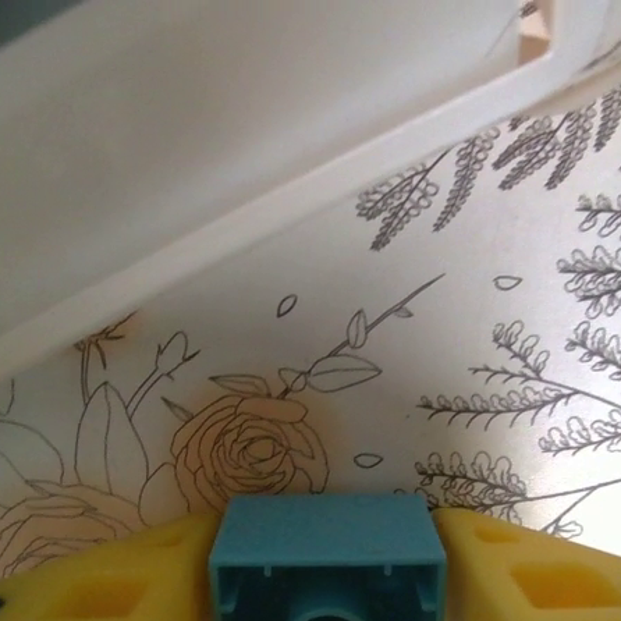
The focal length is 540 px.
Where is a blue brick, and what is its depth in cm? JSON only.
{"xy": [326, 578], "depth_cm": 7.7}
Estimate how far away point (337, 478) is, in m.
0.09
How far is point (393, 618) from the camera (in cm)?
7.7
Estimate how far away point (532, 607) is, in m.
0.06
